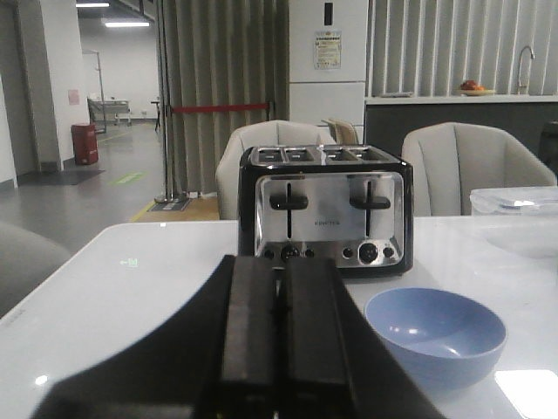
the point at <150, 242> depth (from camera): 82.0 cm
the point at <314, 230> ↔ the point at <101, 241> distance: 44.3 cm
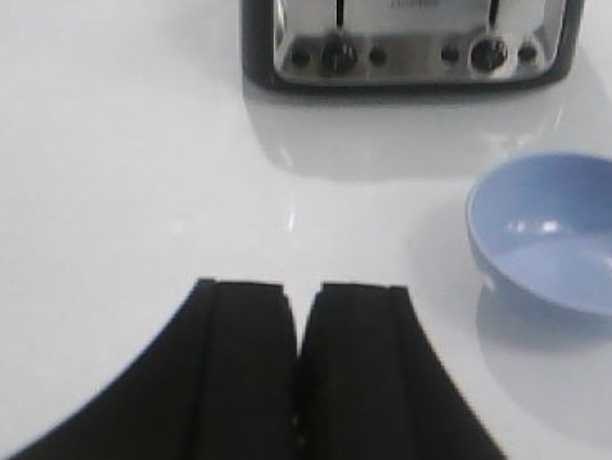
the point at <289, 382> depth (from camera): 9.5 cm
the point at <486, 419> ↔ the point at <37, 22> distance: 54.6 cm
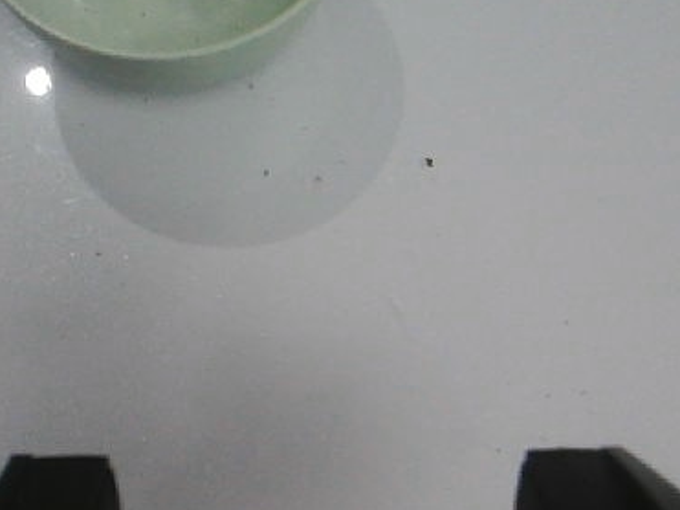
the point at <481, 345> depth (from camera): 32.6 cm
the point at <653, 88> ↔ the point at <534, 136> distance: 5.3 cm
